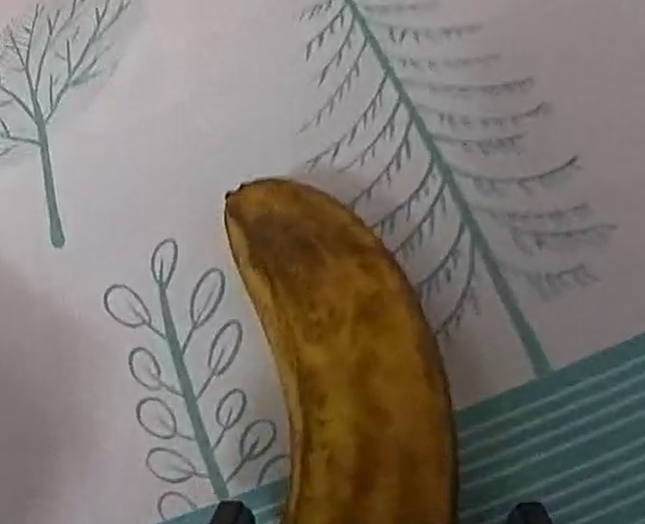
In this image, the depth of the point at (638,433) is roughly 11.6 cm.
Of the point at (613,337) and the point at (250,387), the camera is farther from the point at (250,387).
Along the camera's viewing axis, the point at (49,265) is 17.5 cm out.
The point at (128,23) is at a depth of 20.1 cm.
